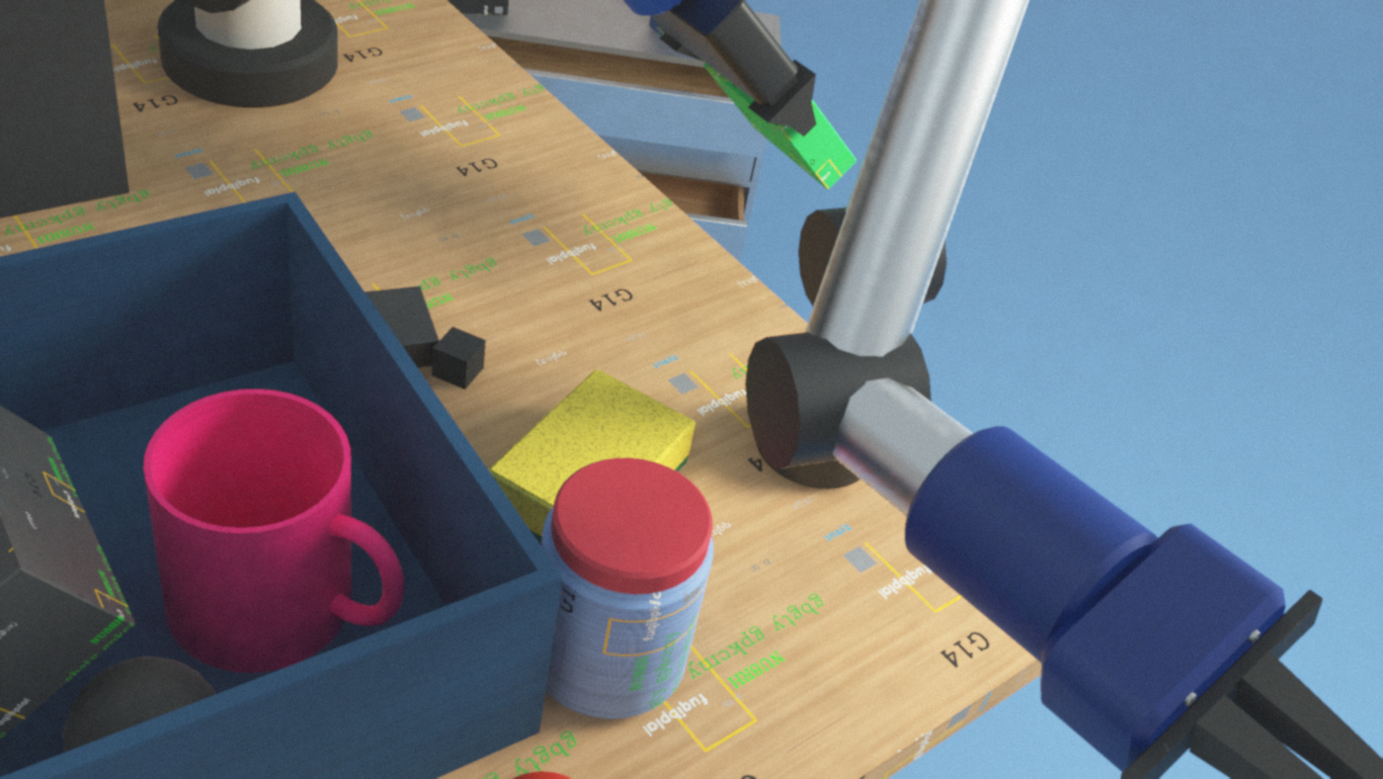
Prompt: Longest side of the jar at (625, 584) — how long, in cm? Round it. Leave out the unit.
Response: 13

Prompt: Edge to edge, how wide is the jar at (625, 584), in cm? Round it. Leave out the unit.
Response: 7

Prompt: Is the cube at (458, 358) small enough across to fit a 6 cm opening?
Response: Yes.

